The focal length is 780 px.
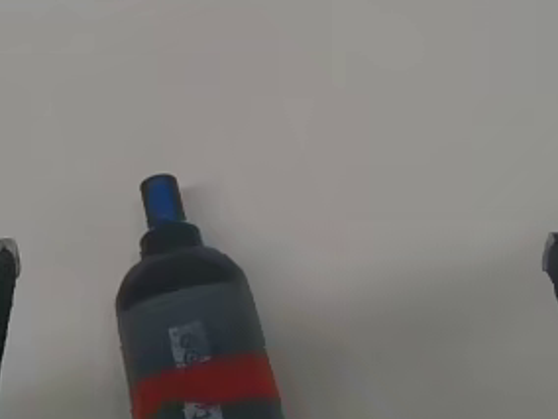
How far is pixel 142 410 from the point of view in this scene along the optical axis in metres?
0.168

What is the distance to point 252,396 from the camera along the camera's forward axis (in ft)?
0.552

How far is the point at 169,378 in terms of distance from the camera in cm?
16.8

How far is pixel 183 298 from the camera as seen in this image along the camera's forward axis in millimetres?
177

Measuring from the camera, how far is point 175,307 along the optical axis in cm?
17.6
